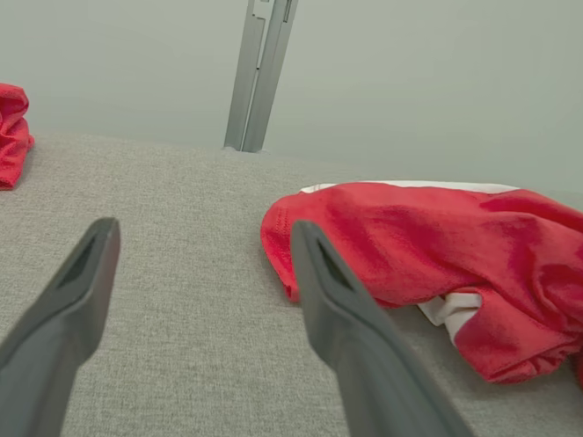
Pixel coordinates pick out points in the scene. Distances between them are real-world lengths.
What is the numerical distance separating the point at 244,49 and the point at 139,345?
1.952 feet

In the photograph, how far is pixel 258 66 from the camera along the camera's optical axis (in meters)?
0.724

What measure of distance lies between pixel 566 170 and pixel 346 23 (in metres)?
0.561

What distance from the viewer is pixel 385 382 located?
7.1 cm

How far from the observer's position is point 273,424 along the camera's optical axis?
8.24 inches

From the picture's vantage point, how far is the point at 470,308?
0.247 m

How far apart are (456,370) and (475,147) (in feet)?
2.335

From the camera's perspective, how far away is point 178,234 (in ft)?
0.995

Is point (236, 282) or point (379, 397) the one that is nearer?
point (379, 397)

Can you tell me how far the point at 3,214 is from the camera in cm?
27.4

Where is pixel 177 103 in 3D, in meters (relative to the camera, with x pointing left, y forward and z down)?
(0.196, 0.725, -0.202)

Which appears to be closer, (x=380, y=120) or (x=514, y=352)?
(x=514, y=352)

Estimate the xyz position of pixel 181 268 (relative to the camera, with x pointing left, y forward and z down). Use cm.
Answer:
(7.1, 27.4, 3.3)

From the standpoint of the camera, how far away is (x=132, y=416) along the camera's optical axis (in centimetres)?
19.0

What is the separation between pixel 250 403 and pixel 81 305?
6.30 inches

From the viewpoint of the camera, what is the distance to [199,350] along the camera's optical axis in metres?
0.228

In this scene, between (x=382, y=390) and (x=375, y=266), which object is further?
(x=375, y=266)
